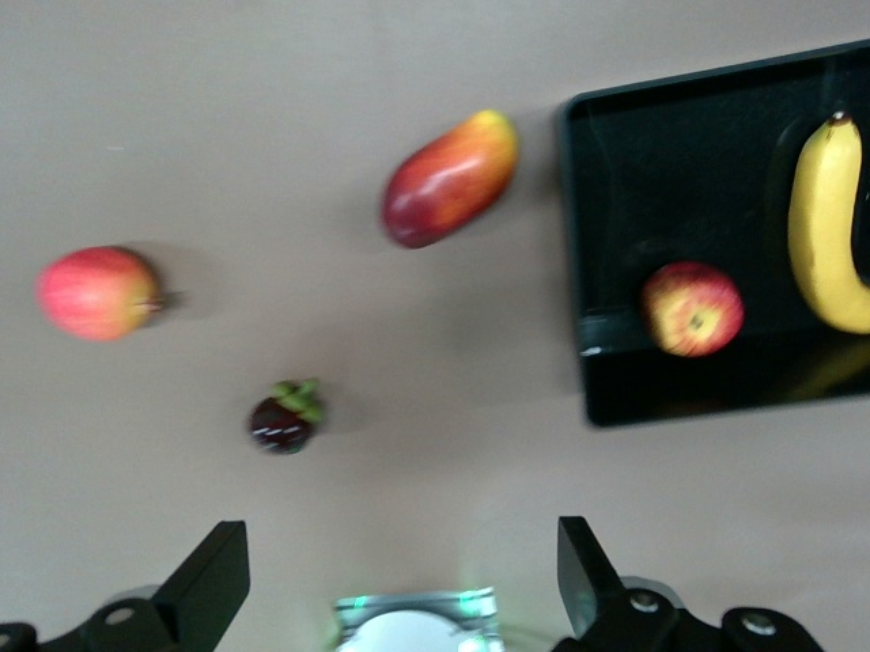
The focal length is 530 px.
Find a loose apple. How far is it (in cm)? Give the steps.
Position in the image: (95, 291)
Edges: (83, 249), (118, 337)
Apparent size = √((118 - 83)² + (337 - 249)²) = 95 px
Actual size ≈ 7.6 cm
Distance = focal length · actual size / apparent size = 530 · 7.6 / 95 = 42.4 cm
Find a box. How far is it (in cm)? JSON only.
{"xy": [680, 177], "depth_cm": 41.6}
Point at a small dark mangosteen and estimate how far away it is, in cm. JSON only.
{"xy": [283, 419], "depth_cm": 48.0}
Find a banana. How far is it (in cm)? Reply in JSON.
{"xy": [827, 224], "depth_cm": 39.3}
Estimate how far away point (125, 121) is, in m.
0.413
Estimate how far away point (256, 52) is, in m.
0.388
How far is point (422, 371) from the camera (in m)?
0.502
